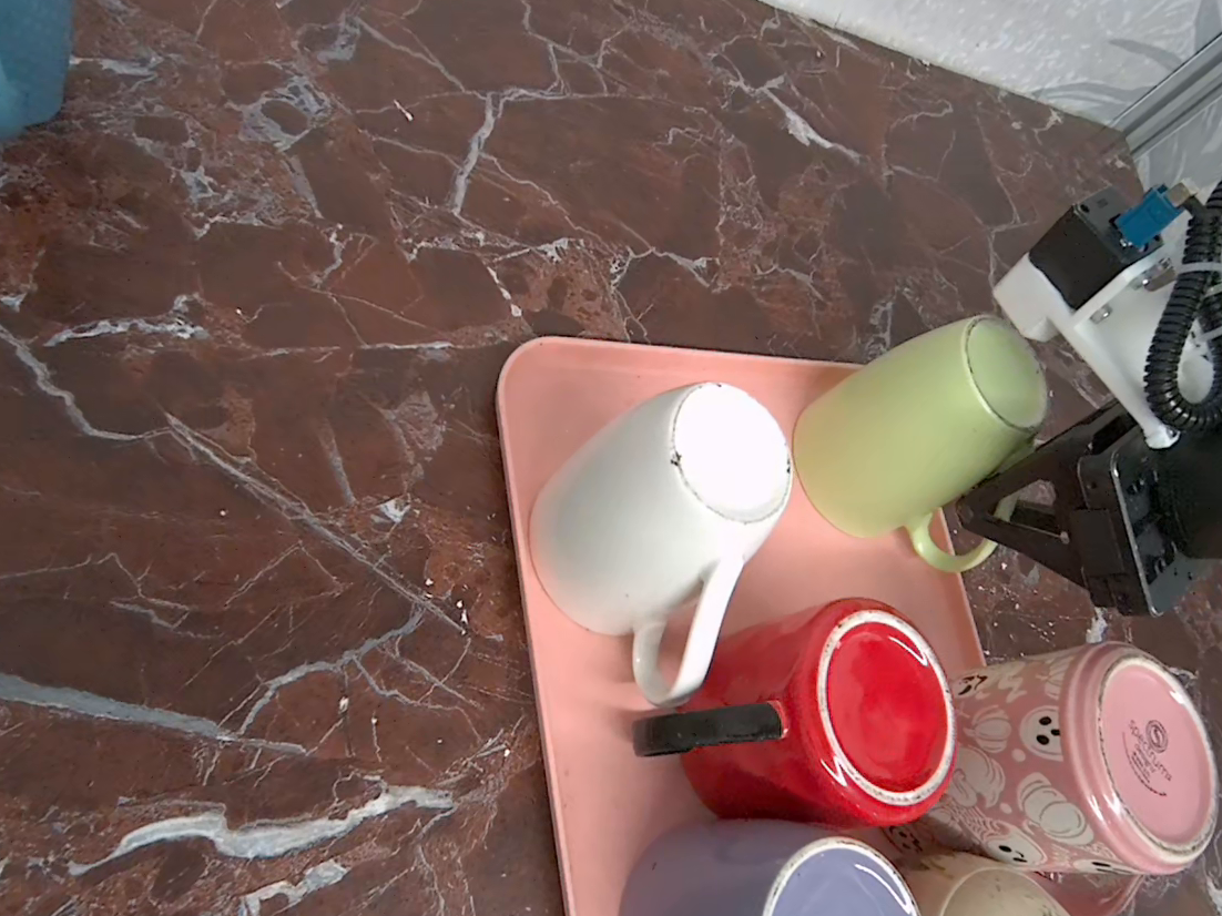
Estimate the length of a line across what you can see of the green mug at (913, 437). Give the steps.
Real span ≈ 11.3 cm
Edges: (875, 536), (959, 321)
Span in the image = √((959 − 875)² + (536 − 321)²) = 231 px
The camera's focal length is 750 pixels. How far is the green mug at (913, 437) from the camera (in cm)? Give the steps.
Depth = focal length × real span ÷ span in the image = 750 × 11.3 ÷ 231 = 36.7 cm
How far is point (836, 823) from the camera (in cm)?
28.5
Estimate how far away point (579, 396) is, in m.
0.372
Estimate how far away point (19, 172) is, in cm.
29.6
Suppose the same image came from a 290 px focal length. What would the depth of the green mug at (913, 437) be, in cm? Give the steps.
Depth = focal length × real span ÷ span in the image = 290 × 11.3 ÷ 231 = 14.2 cm
